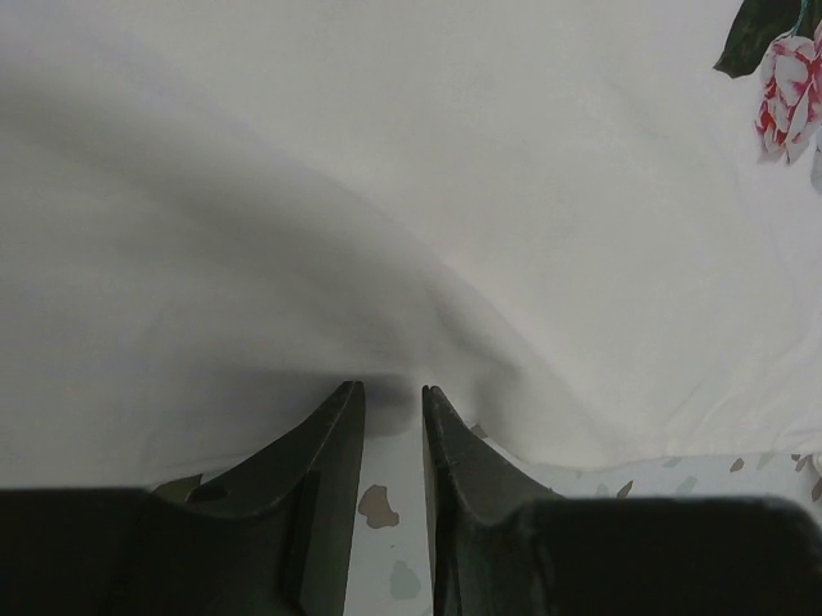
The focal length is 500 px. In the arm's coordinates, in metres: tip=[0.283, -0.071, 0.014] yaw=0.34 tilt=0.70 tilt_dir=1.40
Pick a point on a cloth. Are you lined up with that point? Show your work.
Cloth: at (515, 205)
Where the gripper would land if lowered vertically: (381, 384)
Error right in the image: about 0.046 m
Error up in the image: about 0.054 m
Image right, in the arm's axes = (cos(yaw), sin(yaw)) = (cos(0.34), sin(0.34)) = (0.943, 0.333)
Image up, in the arm's axes = (-sin(yaw), cos(yaw)) = (-0.333, 0.943)
Move = error right * image right + error up * image up = 0.046 * (0.943, 0.333) + 0.054 * (-0.333, 0.943) = (0.025, 0.066) m
New position = tip + move = (0.283, -0.071) + (0.025, 0.066) = (0.308, -0.005) m
Distance to move = sqrt(0.025^2 + 0.066^2) = 0.071 m
Lined up (within 0.02 m)? 0.071 >= 0.02, so no
